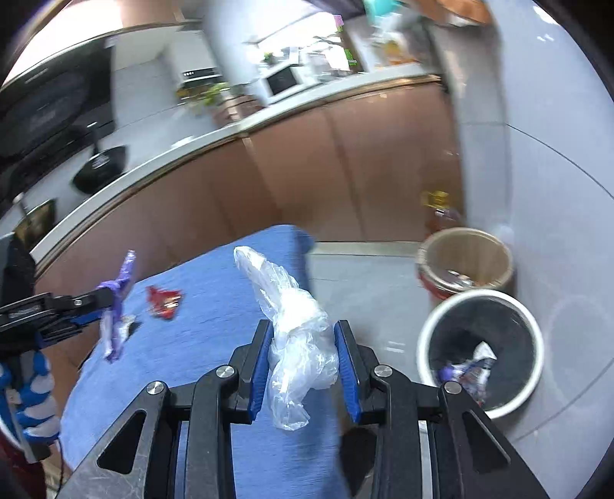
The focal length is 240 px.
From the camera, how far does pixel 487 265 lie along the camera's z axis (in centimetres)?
57.1

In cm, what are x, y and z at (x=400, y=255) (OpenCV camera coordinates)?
(44.7, -5.3, 102.3)

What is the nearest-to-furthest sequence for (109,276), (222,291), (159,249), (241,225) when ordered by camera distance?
1. (222,291)
2. (109,276)
3. (159,249)
4. (241,225)

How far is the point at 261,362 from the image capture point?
0.083 meters

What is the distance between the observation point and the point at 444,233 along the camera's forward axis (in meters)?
0.621

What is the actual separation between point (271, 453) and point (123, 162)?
1.147 meters

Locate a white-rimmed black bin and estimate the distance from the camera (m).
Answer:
(480,346), 0.414 m

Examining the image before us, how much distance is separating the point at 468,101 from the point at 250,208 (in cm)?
99.0

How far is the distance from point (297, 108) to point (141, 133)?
0.992 m

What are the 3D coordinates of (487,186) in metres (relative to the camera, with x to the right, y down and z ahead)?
(0.530, -0.233, 0.498)

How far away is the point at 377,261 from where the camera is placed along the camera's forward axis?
1083mm

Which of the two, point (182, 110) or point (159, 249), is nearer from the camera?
point (159, 249)

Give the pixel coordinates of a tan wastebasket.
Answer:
(466, 257)

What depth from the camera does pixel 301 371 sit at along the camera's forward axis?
0.085 m

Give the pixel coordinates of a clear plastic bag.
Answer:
(296, 323)

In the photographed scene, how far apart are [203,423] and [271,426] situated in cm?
18.0

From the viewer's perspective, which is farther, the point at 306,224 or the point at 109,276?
the point at 306,224

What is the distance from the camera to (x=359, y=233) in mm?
1077

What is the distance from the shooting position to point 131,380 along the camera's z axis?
301mm

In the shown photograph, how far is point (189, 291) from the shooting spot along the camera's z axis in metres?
0.478
